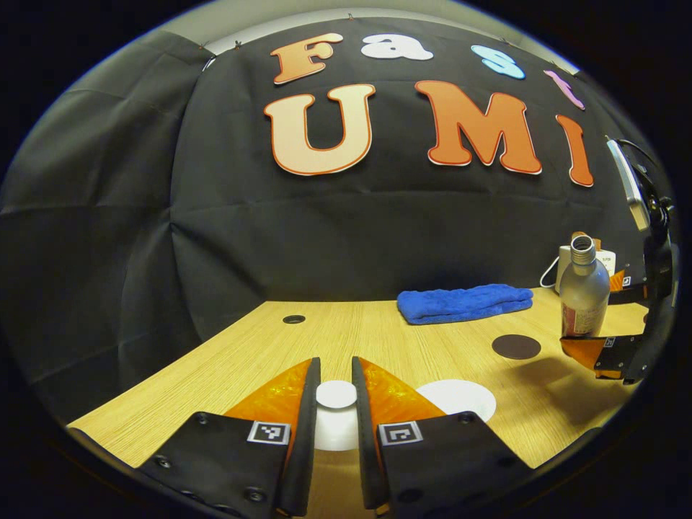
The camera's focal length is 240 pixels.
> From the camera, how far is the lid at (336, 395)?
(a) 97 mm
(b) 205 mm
a
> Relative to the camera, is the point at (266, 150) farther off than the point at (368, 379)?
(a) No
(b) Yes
b
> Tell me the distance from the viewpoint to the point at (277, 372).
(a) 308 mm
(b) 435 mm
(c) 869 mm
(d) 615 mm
a
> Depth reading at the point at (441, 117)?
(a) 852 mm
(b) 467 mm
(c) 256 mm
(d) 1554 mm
b
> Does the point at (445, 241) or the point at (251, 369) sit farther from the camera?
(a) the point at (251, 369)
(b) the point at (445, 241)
b
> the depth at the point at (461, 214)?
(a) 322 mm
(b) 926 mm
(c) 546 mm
c
